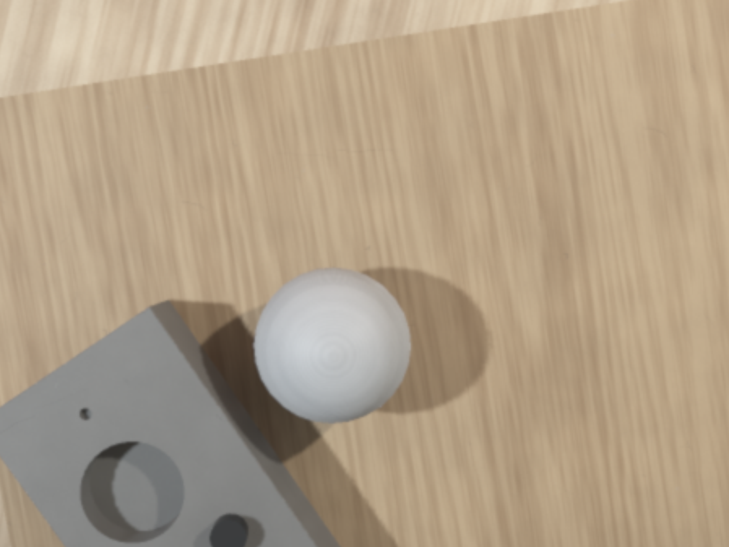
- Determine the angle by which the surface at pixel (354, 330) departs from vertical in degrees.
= 67
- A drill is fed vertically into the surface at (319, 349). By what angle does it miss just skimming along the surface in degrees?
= 80
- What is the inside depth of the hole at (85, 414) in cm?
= 0.3
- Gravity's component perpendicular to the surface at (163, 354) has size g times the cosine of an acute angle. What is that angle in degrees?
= 0
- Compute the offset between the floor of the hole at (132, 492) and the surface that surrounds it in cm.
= 1.3
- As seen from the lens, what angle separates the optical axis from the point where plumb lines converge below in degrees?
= 3
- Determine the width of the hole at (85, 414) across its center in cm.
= 0.5
